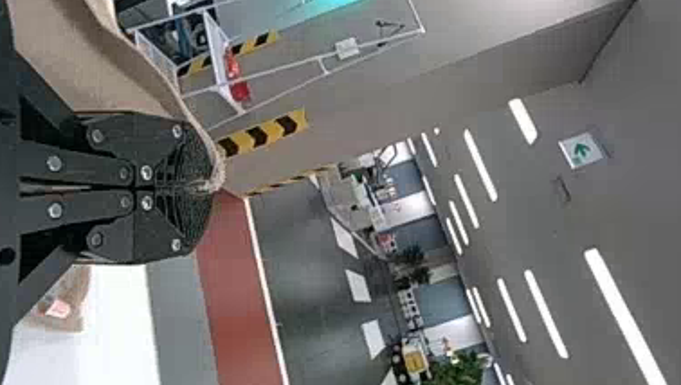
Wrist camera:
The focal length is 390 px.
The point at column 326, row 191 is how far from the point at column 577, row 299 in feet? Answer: Around 13.7 ft
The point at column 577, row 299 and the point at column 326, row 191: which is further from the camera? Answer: The point at column 326, row 191
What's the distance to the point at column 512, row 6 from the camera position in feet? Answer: Around 7.1 ft
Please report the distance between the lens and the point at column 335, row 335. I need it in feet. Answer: Around 15.1 ft
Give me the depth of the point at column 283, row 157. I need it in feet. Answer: Around 8.6 ft
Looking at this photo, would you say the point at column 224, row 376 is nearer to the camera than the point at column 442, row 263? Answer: Yes
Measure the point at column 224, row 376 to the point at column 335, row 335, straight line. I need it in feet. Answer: Around 8.7 ft
